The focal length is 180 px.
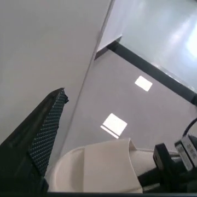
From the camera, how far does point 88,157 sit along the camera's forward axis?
274 mm

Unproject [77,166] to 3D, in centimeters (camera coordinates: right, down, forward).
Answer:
(-3.1, 10.1, 27.0)

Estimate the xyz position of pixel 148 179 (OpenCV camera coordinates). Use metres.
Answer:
(0.074, 0.119, 0.254)

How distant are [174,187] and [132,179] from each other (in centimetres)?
5.8

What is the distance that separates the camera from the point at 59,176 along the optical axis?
0.265 meters

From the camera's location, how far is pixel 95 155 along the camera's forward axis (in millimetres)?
276

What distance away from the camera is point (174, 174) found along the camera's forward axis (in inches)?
9.20

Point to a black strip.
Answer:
(151, 67)

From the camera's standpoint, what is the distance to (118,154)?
0.274 m

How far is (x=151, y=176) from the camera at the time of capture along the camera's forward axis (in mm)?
254

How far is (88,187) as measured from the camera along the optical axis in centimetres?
24.3

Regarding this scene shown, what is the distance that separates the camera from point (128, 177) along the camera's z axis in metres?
0.249
